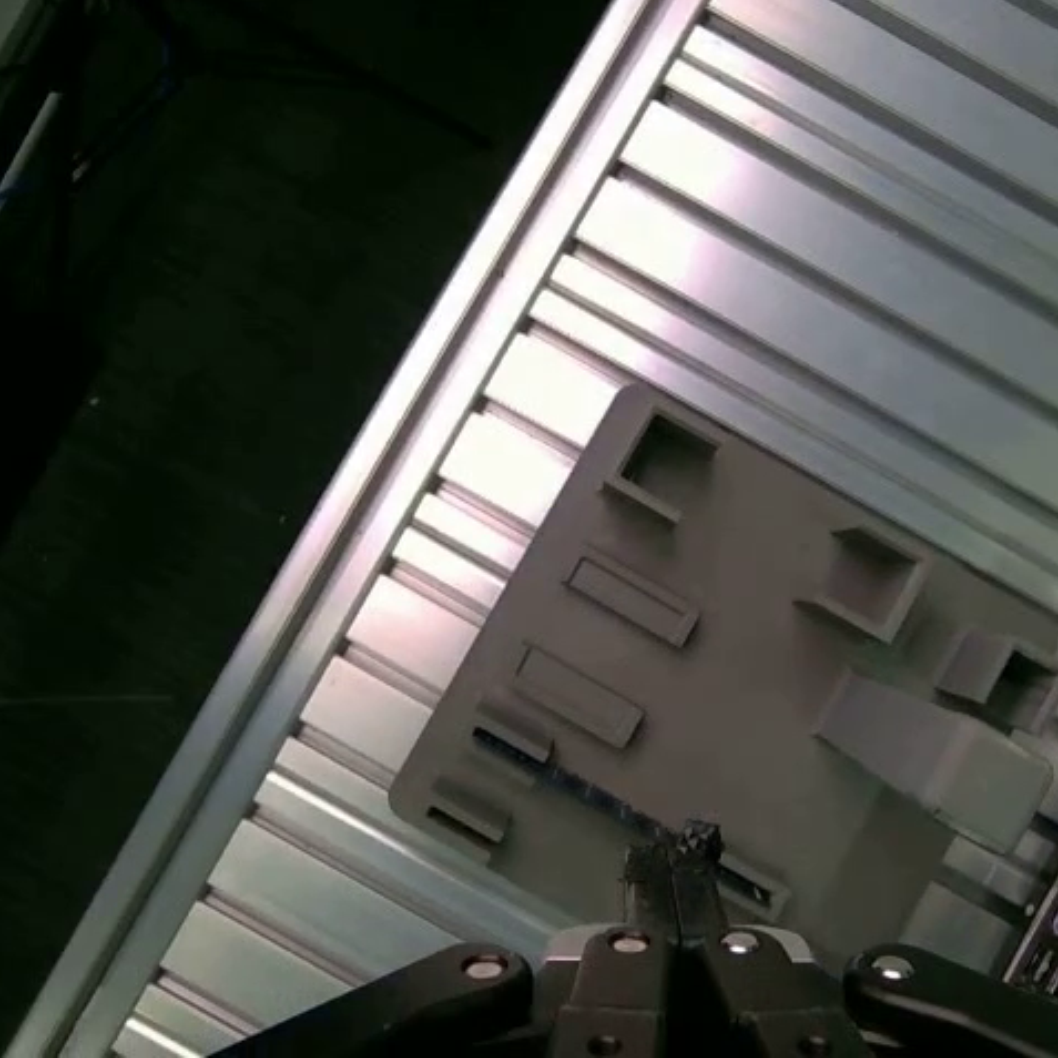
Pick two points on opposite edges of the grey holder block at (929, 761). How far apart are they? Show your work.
Real size ≈ 2.6 cm
Edge pixels: (908, 796), (959, 715)
Size in the image = √((959 − 908)² + (796 − 715)²) = 96 px
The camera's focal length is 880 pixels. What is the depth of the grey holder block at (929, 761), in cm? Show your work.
Distance from the camera = focal length × real size ÷ size in the image = 880 × 2.6 ÷ 96 = 23.8 cm
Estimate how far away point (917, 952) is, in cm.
11.4
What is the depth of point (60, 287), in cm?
117.6
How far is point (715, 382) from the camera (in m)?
0.382
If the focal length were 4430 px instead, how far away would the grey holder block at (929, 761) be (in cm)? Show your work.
Distance from the camera = focal length × real size ÷ size in the image = 4430 × 2.6 ÷ 96 = 120.0 cm
